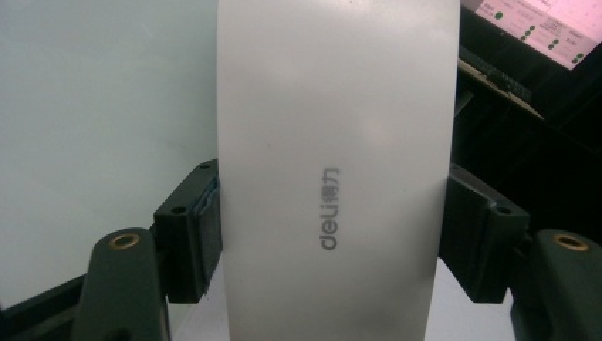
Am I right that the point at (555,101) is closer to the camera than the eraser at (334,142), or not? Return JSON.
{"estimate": false}
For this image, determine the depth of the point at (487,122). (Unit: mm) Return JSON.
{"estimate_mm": 1667}
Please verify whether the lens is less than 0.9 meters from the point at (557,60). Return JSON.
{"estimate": false}
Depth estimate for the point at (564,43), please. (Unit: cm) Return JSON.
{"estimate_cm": 122.2}
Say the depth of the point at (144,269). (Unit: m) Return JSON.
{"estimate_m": 0.058}
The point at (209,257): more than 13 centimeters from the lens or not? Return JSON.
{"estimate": false}
